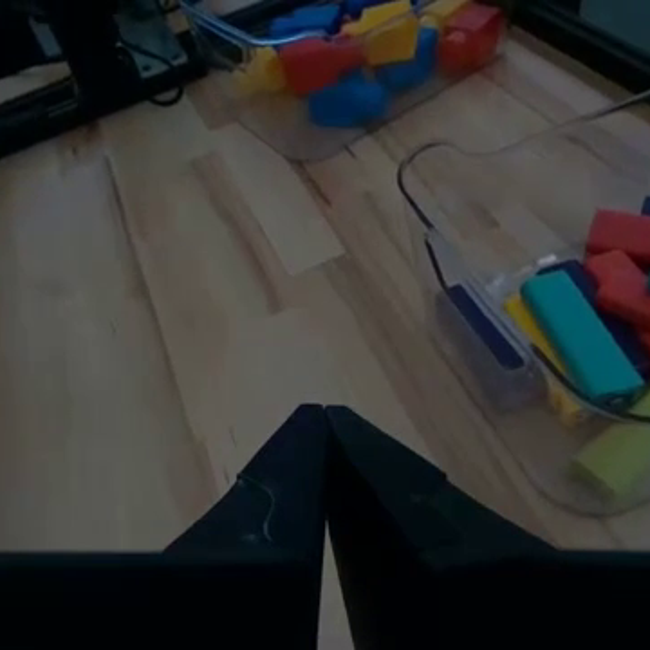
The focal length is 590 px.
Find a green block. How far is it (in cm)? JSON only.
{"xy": [629, 448], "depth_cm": 25.7}
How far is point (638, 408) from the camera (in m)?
0.268
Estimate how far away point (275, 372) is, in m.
0.348
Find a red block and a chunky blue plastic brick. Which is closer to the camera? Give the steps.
Red block: at (640, 235), depth ≈ 32.0 cm
Chunky blue plastic brick: at (399, 74), depth ≈ 48.0 cm
Compare the depths: 32.0 < 48.0
Answer: red block
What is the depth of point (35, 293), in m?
0.441
